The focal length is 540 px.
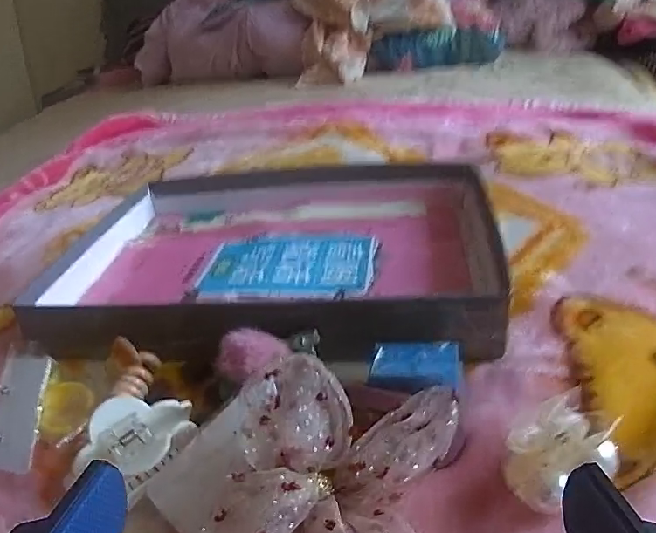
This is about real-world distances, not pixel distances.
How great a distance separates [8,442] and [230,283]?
184 millimetres

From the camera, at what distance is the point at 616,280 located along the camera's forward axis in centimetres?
31.9

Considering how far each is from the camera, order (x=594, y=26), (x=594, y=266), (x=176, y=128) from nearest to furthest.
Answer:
(x=594, y=266) < (x=176, y=128) < (x=594, y=26)

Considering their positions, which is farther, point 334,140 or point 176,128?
point 176,128

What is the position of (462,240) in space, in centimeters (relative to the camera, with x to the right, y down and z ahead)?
(10.1, -2.1, 39.7)

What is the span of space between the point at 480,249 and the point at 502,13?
1530 millimetres

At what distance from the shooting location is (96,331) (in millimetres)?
296

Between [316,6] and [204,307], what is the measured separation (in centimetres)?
118.5

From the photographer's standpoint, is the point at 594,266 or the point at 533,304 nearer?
the point at 533,304

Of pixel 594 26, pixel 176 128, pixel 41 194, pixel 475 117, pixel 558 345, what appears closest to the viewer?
pixel 558 345

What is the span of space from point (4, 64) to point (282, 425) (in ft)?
10.362

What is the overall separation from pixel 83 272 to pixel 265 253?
0.144 m

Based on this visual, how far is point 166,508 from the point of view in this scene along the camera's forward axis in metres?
0.203

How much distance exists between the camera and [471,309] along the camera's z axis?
258 mm

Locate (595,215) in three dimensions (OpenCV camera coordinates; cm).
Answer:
(22.4, -4.7, 41.2)

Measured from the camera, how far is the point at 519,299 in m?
0.314

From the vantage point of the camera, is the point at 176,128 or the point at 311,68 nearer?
the point at 176,128

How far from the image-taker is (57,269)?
35.5cm

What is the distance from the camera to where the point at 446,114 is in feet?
2.482

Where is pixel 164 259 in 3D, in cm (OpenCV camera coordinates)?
(-13.2, -0.7, 42.3)

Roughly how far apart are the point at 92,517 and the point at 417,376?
166 mm

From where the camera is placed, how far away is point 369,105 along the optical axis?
81.7 cm

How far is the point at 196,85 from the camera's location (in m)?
1.477
